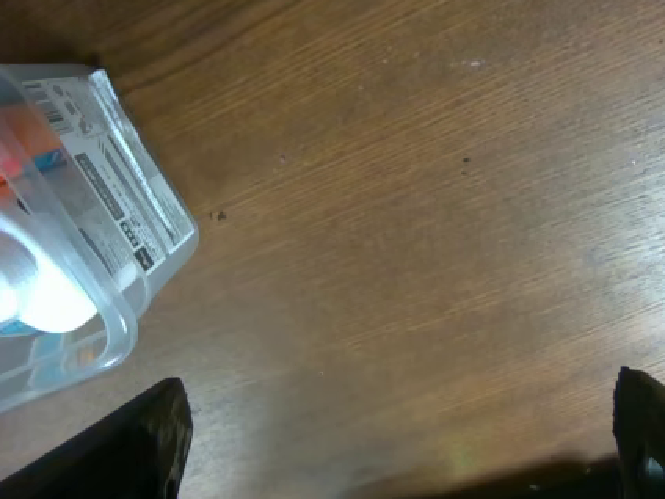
Checking alignment with the container at (83, 218): does the arm go left or right?
(a) left
(b) right
-> (a)
how far do the fingers have to go forward to get to the container at (83, 218)
(a) 106 mm
(b) 51 mm
(c) 219 mm
(d) 452 mm
-> (a)
